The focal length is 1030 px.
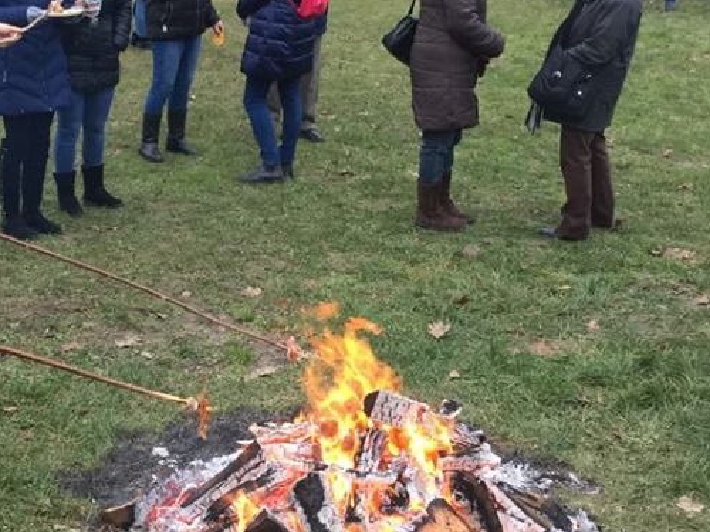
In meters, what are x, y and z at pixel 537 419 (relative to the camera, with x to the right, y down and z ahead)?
(0.83, 0.71, 4.89)

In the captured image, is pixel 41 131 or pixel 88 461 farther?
pixel 41 131

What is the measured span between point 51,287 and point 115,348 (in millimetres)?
963

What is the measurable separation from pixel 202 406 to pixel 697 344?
9.51ft

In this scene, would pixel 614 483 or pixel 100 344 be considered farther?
pixel 100 344

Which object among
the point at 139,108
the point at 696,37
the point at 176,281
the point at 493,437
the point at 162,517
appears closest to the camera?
the point at 162,517

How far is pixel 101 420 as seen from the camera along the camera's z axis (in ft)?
15.1

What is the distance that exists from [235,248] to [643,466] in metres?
3.19

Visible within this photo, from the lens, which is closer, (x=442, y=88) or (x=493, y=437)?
(x=493, y=437)

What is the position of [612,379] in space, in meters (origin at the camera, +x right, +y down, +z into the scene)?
(1.26, 0.56, 5.29)

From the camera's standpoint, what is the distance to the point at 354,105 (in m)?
10.8

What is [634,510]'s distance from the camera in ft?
13.9

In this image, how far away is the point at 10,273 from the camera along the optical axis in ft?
20.6

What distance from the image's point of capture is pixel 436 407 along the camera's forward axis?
4906 mm

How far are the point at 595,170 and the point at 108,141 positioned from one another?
4.34m

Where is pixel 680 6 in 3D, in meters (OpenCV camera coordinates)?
(5.44, -4.38, 18.02)

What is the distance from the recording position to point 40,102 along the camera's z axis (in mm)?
6295

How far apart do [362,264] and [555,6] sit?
12.2 metres

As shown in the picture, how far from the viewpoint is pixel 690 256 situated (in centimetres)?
707

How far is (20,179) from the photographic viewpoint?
660 cm

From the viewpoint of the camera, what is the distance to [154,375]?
5101 mm

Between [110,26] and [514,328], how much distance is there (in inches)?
135

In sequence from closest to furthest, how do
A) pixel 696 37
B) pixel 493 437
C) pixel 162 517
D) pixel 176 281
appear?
pixel 162 517 → pixel 493 437 → pixel 176 281 → pixel 696 37
